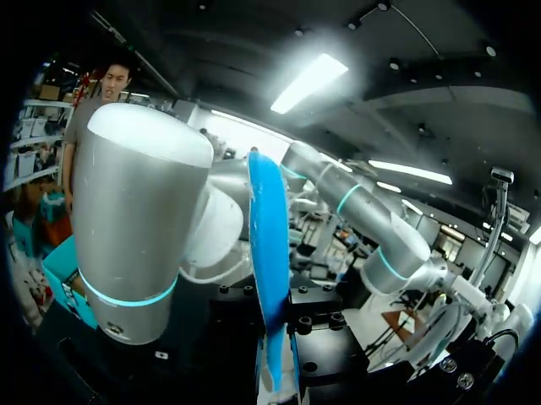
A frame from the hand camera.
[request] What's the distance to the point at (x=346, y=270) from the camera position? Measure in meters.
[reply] 2.170 meters.
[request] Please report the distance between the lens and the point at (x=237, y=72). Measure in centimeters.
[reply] 277.1 centimeters.
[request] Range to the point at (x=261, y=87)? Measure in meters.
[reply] 3.121 meters.
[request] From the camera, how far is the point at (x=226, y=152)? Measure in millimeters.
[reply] 4453 millimeters.
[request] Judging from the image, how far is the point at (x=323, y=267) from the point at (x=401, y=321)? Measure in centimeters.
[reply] 132.1 centimeters.
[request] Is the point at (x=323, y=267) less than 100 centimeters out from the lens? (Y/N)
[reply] N.
